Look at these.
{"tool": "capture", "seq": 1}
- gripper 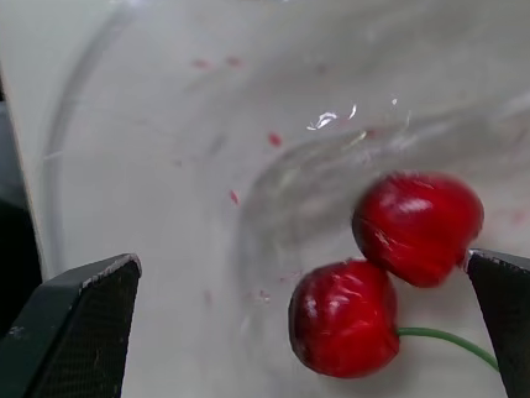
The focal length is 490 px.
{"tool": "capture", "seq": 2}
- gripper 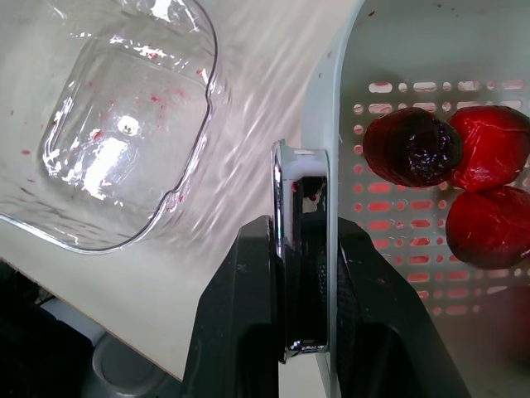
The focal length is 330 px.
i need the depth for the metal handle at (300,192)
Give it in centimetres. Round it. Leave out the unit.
7

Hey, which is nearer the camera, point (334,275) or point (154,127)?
point (334,275)

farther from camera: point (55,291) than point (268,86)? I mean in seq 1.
Nope.

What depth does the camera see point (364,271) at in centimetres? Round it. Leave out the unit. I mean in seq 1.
13

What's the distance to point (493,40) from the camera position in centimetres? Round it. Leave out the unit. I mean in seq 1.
15

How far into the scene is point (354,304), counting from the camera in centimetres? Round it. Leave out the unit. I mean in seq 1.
12

